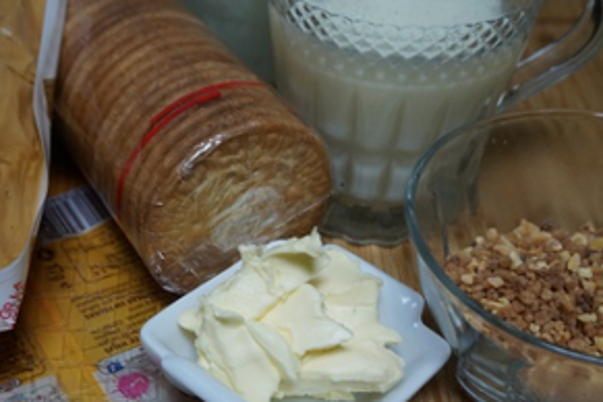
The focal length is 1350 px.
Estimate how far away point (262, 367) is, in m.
0.473
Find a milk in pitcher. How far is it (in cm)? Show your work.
Position in the image: (382, 104)
Edges: (291, 102), (494, 108)
Size in pixels = √((494 - 291)² + (108 - 102)²) = 203 px
Real size ≈ 8.1 cm
Depth = focal length × real size / size in pixels = 1350 × 8.1 / 203 = 53.9 cm
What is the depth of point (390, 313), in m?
0.508
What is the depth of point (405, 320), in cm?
50.5
